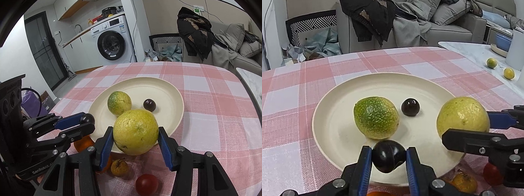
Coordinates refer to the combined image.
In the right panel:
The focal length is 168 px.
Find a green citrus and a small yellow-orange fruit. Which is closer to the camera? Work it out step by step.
Green citrus: at (376, 117), depth: about 17.5 cm
Small yellow-orange fruit: at (464, 182), depth: about 13.6 cm
Depths: 13.6 < 17.5
Answer: small yellow-orange fruit
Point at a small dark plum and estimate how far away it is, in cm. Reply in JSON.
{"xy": [410, 106], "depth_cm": 23.0}
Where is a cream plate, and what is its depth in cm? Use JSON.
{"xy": [339, 112], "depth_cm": 23.2}
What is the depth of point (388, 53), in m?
0.43
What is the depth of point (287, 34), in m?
1.25
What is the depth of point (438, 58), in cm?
43.8
